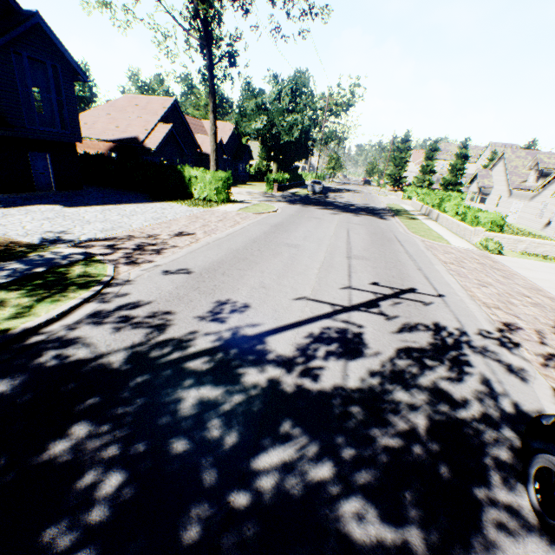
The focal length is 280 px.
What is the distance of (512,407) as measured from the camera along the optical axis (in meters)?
4.43

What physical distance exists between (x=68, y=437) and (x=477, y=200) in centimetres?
4625

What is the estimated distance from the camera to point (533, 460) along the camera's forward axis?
10.3 feet

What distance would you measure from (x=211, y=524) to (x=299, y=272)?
696 centimetres

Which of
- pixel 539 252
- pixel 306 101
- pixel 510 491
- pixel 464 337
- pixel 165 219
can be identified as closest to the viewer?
pixel 510 491

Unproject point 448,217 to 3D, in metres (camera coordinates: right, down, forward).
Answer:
(12.94, -4.55, 20.97)

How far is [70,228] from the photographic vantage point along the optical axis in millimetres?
10805

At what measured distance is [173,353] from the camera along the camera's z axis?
4.77 m

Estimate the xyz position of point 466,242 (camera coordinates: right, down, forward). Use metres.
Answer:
(11.15, -2.07, 16.33)

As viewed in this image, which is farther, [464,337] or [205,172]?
[205,172]

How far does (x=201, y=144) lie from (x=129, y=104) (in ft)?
28.2

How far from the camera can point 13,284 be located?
6.14m

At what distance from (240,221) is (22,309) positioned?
35.9 feet

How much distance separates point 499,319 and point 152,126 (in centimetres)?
2823

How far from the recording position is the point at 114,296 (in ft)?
20.7

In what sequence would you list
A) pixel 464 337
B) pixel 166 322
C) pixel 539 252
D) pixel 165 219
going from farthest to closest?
pixel 539 252
pixel 165 219
pixel 464 337
pixel 166 322

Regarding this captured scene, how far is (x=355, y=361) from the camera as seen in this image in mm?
5094

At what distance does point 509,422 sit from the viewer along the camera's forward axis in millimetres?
4129

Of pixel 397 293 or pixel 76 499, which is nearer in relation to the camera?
pixel 76 499

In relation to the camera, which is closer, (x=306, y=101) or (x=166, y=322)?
(x=166, y=322)

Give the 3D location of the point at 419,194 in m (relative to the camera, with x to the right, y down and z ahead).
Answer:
(22.47, -13.12, 43.97)

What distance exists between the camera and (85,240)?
967 centimetres

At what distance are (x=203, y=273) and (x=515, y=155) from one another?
139 ft
